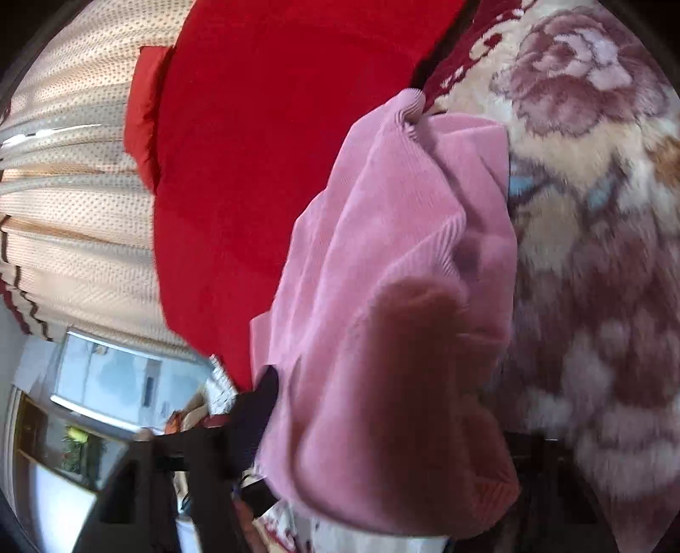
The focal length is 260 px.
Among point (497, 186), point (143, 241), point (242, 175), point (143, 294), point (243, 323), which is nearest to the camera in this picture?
point (497, 186)

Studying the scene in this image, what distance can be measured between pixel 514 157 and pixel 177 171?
59.3 centimetres

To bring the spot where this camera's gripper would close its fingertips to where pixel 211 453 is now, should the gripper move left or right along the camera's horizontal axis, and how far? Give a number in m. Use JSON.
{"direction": "left", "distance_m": 0.042}

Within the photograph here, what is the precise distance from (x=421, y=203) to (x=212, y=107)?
43.4 cm

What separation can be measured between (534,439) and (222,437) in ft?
0.35

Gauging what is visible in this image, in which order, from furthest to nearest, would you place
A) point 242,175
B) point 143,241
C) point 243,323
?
point 143,241, point 243,323, point 242,175

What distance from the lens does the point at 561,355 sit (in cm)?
6.3

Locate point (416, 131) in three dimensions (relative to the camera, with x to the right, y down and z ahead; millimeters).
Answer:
(44, -103, 132)

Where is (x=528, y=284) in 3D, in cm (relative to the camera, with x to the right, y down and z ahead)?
(7.1, -0.6, 8.2)

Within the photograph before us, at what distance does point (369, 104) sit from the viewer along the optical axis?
233mm

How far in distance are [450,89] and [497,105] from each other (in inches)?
2.78

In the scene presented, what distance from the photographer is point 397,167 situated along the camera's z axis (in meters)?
0.12

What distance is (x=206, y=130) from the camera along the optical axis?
344mm

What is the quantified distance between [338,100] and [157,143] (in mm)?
462

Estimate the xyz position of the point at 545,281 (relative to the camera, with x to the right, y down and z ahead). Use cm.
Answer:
(7.4, -0.7, 7.4)

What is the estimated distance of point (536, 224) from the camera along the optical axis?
80mm

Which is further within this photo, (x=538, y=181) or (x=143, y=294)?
(x=143, y=294)

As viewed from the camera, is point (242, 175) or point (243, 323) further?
point (243, 323)

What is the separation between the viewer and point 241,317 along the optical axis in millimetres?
588

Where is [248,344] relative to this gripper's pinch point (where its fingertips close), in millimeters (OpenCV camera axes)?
(-249, 78, 507)

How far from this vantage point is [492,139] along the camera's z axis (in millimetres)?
105

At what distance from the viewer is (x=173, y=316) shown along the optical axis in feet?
2.76

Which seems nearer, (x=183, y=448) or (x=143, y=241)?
(x=183, y=448)

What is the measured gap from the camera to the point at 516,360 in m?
0.08

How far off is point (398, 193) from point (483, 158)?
0.06 meters

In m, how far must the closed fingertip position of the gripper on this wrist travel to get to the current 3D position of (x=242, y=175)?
0.39

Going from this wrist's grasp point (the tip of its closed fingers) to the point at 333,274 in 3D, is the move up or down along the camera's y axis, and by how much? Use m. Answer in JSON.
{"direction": "up", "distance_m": 0.049}
